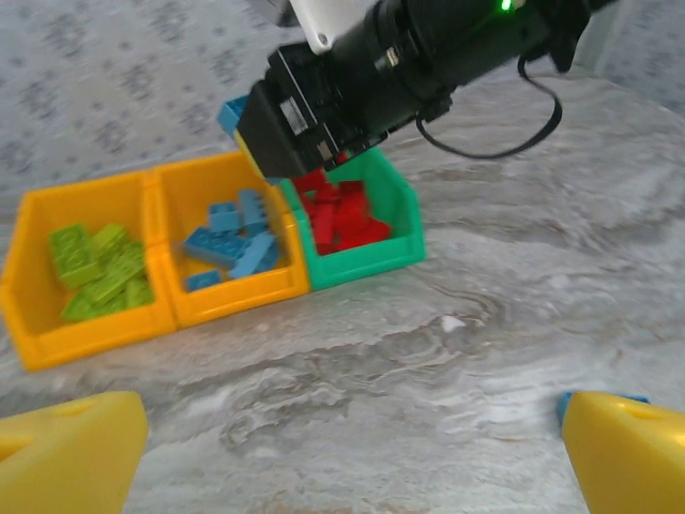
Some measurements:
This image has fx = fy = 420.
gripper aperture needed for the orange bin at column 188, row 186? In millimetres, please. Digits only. 118
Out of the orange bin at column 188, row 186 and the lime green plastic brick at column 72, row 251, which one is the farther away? orange bin
